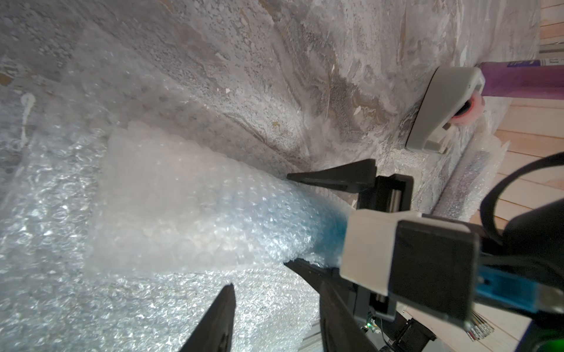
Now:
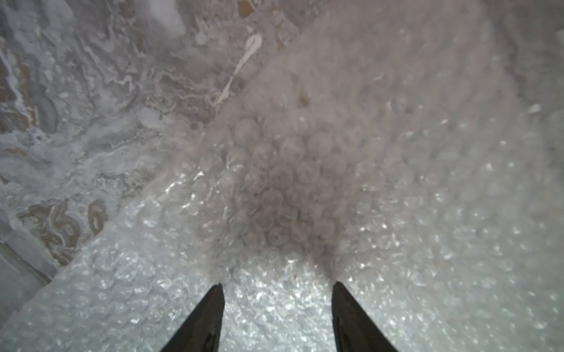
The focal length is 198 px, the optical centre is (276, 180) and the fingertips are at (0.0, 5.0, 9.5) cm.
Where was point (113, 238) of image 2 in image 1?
out of view
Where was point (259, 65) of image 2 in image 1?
[42, 113]
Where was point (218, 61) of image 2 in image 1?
[2, 120]
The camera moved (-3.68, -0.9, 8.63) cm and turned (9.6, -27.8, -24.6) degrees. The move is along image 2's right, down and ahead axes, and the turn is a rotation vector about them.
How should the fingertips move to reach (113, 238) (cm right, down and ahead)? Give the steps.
Match in image 1: out of view, so can't triangulate
Depth by eye: about 10.3 cm
Right of the camera = (x - centre x) * depth / focal length = (113 - 276) * 10.3 / 198 = -8.5 cm
Down from the camera = (y - centre y) * depth / focal length = (238 - 180) * 10.3 / 198 = 3.0 cm
From the fingertips = (right, down, depth) - fingertips = (-8.5, 3.0, 10.3) - (0.0, 5.0, 9.5) = (-8.5, -2.0, 0.8) cm
Is that point where the fingertips would close? no
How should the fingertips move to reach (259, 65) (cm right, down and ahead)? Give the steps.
Match in image 1: (42, 113)
Lens distortion: small
Corrected for the turn = (42, 113) rotated by (-9.6, 27.8, 24.6) degrees = (225, 116)
Disparity in y = 116 - 65 = 51 px
Pixels from centre = 116 - 180 = -64 px
Depth = (focal length * move down - pixels from centre * move ahead) / disparity = (198 * (-0.9) - (-64) * 8.63) / 51 = (-178.2 - (-552.32)) / 51 = 374.12 / 51 = 7.3 cm
Right of the camera: about -0.7 cm
Down from the camera: about -4.0 cm
From the fingertips = (right, down, depth) - fingertips = (-0.7, -4.0, 7.3) - (0.0, 5.0, 9.5) = (-0.7, -9.0, -2.2) cm
Is that point where the fingertips would close? no
